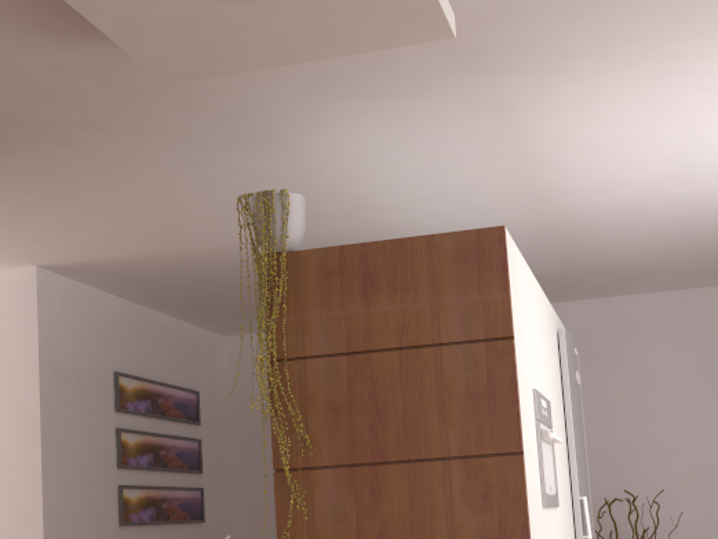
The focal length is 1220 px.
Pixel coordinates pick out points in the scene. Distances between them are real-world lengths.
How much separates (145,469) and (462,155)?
358 centimetres

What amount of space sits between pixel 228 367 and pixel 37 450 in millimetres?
3097

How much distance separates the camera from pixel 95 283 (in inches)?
285

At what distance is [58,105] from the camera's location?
14.0 ft

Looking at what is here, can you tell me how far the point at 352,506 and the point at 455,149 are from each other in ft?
5.33

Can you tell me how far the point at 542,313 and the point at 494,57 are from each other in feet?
5.47

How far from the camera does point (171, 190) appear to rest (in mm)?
5422

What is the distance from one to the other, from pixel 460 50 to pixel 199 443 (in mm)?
5272

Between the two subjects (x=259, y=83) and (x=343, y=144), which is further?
(x=343, y=144)

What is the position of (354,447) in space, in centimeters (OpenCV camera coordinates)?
(-1, 63, 431)

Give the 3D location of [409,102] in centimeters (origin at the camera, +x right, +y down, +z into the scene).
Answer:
(18, -60, 451)

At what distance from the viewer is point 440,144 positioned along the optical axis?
5.02m

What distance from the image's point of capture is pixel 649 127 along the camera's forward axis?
16.4 feet

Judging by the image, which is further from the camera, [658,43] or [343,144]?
[343,144]

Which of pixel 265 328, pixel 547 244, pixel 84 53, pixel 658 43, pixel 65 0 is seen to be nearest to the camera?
pixel 65 0

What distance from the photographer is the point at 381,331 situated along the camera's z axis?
4.37 metres

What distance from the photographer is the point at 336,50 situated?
360 centimetres

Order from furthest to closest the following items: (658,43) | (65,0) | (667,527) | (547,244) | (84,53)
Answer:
1. (667,527)
2. (547,244)
3. (658,43)
4. (84,53)
5. (65,0)

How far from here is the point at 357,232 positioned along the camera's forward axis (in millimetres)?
6419

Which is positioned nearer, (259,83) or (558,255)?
(259,83)

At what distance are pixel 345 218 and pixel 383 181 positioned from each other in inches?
25.8

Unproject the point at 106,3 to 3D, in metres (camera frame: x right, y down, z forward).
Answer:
(-0.65, -0.68, 3.18)

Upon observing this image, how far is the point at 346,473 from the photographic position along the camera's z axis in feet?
14.1
